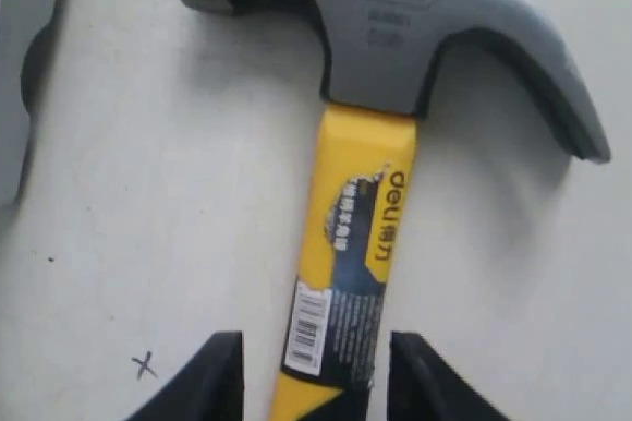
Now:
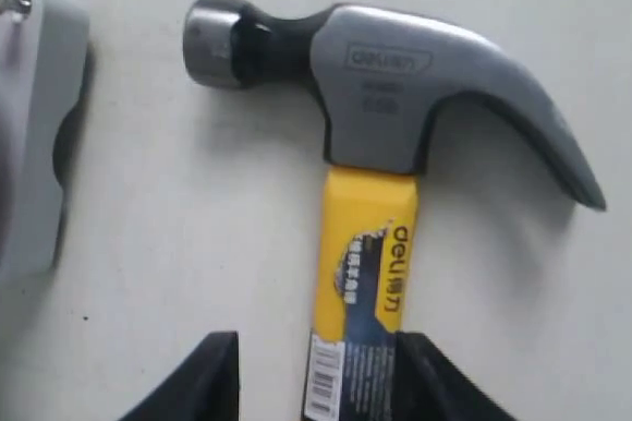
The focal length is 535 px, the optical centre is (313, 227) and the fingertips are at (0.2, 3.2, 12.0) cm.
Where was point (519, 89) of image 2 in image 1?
[531, 30]
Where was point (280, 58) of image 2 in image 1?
out of view
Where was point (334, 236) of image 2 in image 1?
[328, 179]
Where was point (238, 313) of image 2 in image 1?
[217, 258]
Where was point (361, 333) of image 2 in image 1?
[349, 281]
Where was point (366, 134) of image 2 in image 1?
[369, 70]
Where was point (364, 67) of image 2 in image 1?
out of view
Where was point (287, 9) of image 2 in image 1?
out of view
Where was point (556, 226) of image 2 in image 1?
[550, 180]
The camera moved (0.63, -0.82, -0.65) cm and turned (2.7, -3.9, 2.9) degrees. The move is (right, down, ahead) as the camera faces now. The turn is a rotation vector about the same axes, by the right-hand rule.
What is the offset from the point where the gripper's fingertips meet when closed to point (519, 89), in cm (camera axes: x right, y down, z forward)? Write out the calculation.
Same point in image 1: (531, 30)
Lens distortion: small
Without the rotation = (531, 30) rotated by (-2.7, 3.9, -2.9) degrees = (561, 41)
Parallax in y = 41 - 89 = -48 px
Pixels from centre = 41 - 227 = -186 px
Depth = (focal length × move down - pixels from centre × move ahead) / parallax = (535 × (-0.82) - (-186) × (-0.65)) / (-48) = (-438.7 - 120.9) / (-48) = -559.6 / (-48) = 11.7 cm
Right of the camera = (x - centre x) × depth / focal length = (519 - 313) × 11.7 / 535 = 4.5 cm
Down from the camera = (y - centre y) × depth / focal length = (89 - 227) × 11.7 / 535 = -3.0 cm
From the fingertips = (right, down, depth) - fingertips = (4.5, -3.0, 11.7) - (0.2, 3.2, 12.0) = (4.3, -6.2, -0.3) cm
Is that point where the fingertips would close? no
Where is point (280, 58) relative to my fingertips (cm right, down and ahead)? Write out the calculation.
Same point in image 1: out of view, so can't triangulate
Depth ≈ 12.9 cm
Right of the camera = (x - centre x) × depth / focal length = (280 - 313) × 12.9 / 535 = -0.8 cm
Down from the camera = (y - centre y) × depth / focal length = (58 - 227) × 12.9 / 535 = -4.1 cm
From the fingertips = (right, down, depth) - fingertips = (-0.8, -4.1, 12.9) - (0.2, 3.2, 12.0) = (-1.0, -7.3, 0.9) cm
Is that point where the fingertips would close? no
